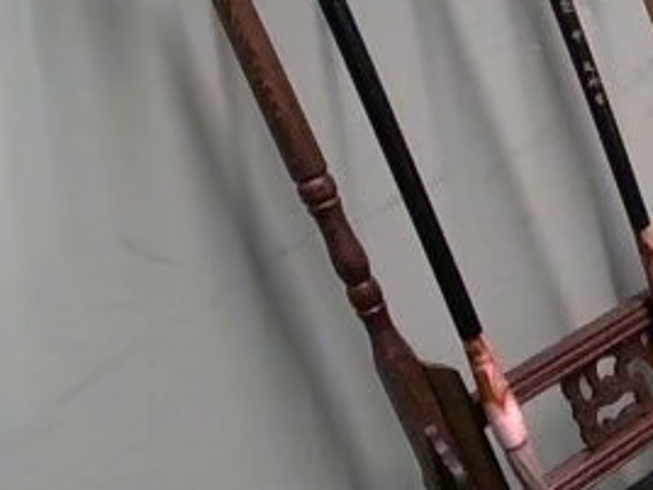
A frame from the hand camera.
How far from the camera would you say the point at <1, 54> is? Use millimetres. Answer in JSON.
=> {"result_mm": 354}
Estimate the camera's range to the point at <79, 344>. Use millimetres. Answer in JSON.
=> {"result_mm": 381}
What's the distance from my viewpoint to the point at <559, 164>? Use millimetres. Answer in JSON.
=> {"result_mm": 412}
